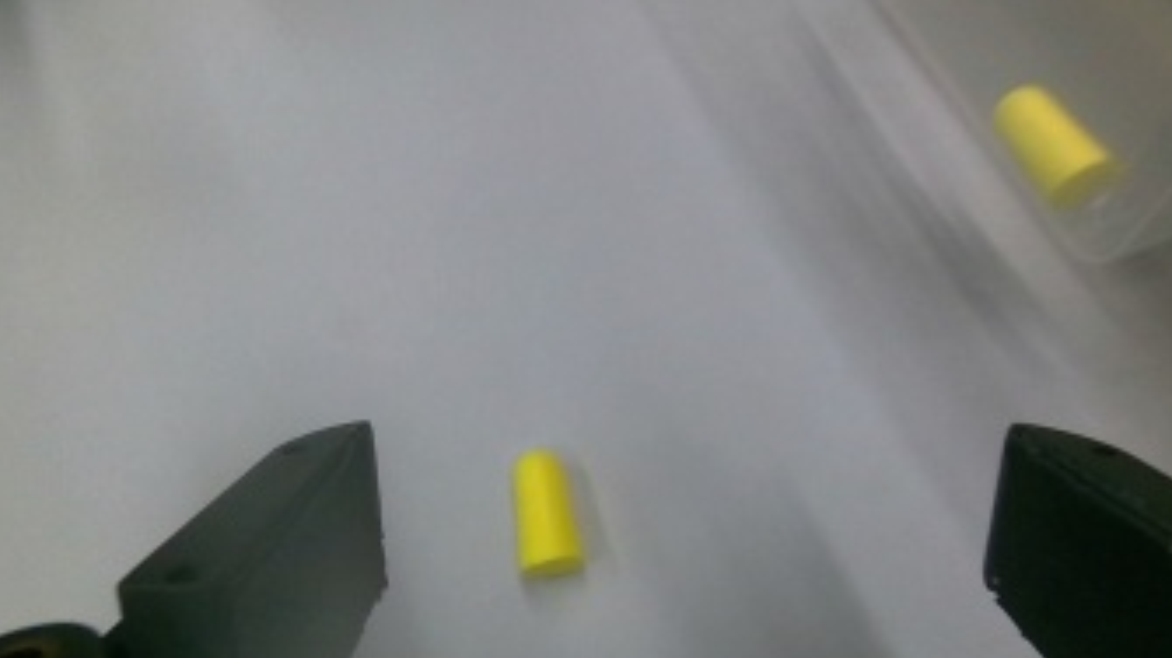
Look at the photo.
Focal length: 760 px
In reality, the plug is 1 centimeter wide.
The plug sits 15 centimeters from the camera.
